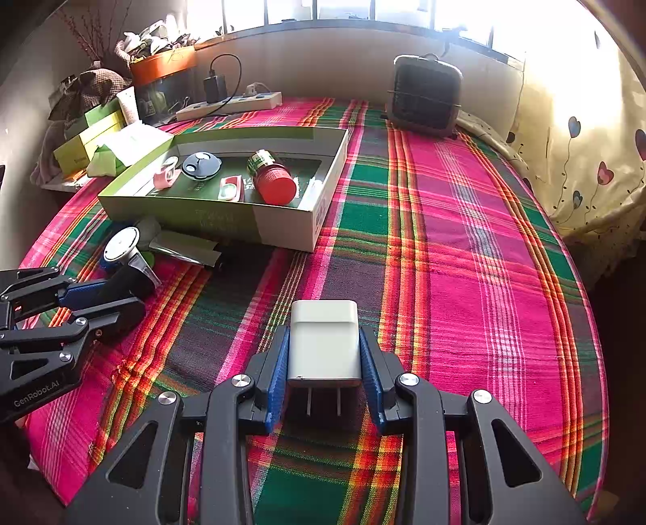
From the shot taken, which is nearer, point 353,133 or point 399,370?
point 399,370

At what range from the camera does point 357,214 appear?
0.636ft

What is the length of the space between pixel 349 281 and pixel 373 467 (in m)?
0.11

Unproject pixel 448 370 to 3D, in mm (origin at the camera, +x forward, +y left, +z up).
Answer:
(114, -69, -54)

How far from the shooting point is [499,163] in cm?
29.9

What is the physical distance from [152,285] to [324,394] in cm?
12.6

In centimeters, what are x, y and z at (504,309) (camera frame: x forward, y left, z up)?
(13.6, -12.7, -2.7)

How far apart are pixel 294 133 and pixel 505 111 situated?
51.3cm

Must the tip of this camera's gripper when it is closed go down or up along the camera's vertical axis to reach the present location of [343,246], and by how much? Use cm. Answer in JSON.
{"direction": "up", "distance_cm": 5.3}

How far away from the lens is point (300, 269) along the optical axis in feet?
0.52

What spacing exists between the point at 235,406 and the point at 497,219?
0.26 m

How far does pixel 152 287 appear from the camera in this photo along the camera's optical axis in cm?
13.7

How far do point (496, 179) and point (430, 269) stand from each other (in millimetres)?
222

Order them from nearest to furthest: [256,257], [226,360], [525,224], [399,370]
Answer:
1. [399,370]
2. [226,360]
3. [256,257]
4. [525,224]

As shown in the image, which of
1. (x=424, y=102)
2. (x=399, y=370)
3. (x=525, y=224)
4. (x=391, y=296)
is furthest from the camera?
(x=424, y=102)

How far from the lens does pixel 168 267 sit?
16.1 centimetres

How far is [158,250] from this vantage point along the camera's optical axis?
0.16 metres

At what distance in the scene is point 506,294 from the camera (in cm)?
14.4

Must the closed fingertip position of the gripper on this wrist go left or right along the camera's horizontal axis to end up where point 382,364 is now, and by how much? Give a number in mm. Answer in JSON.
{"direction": "right", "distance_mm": 22}

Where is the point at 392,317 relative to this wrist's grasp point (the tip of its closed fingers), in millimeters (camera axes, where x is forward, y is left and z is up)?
(8, -39, 10)

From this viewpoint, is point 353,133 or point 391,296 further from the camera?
point 353,133

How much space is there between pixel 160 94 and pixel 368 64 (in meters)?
0.56

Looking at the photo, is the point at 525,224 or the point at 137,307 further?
the point at 525,224

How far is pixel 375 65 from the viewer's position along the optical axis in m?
0.42

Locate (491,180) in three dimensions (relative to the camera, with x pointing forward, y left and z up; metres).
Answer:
(0.251, -0.221, 0.117)

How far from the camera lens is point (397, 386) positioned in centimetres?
7.6

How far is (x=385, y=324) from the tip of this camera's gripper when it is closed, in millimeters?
36
